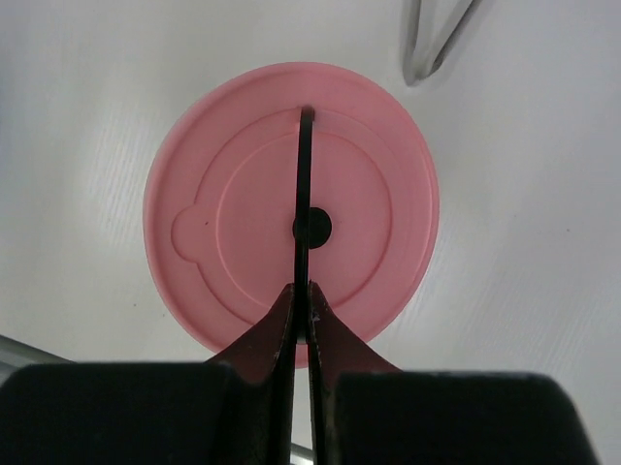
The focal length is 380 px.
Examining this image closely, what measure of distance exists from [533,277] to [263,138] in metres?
0.258

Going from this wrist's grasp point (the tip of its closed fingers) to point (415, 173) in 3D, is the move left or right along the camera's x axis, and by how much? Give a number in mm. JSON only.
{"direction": "right", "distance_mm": 49}

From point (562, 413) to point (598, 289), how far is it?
34.6 cm

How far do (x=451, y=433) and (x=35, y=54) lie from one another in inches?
14.50

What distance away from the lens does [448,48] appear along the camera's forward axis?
277 millimetres

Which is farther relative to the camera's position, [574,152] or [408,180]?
[574,152]

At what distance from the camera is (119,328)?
316 millimetres

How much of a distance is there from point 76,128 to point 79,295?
13.5 cm

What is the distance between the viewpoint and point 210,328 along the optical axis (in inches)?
6.47

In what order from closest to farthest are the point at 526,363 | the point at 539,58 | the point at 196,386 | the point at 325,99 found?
the point at 196,386 < the point at 325,99 < the point at 539,58 < the point at 526,363

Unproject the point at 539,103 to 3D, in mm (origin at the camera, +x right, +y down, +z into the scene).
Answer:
(172, -100, 282)

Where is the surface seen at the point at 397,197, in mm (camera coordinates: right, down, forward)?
(38, -17, 167)

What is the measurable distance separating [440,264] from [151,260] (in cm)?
22.4

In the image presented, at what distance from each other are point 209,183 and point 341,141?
5.8 cm

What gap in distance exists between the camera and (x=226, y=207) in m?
0.161

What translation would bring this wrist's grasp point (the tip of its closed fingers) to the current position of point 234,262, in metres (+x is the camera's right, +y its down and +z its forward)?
(-0.029, -0.009, 0.016)

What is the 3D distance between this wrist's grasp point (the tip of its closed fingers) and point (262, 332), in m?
0.057

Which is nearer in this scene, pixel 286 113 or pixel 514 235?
pixel 286 113

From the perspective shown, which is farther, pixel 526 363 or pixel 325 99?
pixel 526 363

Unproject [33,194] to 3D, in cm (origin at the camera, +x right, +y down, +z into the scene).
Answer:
(-22.1, -3.3, 30.0)

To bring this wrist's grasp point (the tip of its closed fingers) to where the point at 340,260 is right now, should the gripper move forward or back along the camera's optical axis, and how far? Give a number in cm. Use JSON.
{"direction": "forward", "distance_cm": 2.4}

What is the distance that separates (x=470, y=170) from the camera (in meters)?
0.290

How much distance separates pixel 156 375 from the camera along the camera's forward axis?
33 mm

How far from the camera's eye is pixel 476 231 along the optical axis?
29.8 centimetres

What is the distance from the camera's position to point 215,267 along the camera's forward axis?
16.5 cm

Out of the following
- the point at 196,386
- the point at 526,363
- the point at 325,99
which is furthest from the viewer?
the point at 526,363

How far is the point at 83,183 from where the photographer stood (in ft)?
0.978
